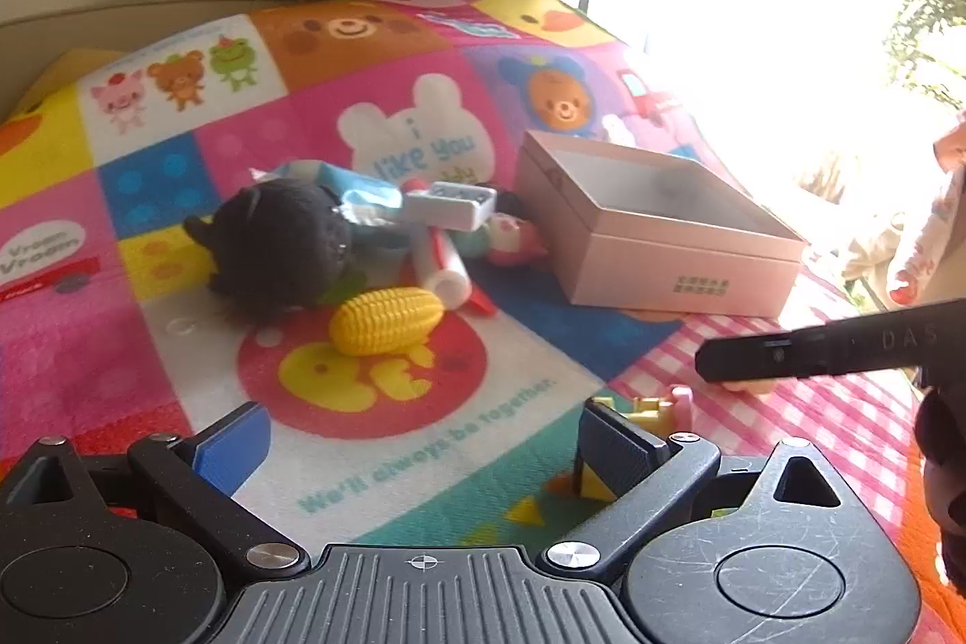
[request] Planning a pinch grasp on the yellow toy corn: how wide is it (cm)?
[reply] About 3.4 cm across.
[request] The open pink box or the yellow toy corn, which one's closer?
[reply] The yellow toy corn is closest.
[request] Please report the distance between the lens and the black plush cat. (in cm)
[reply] It's 24.8 cm away.
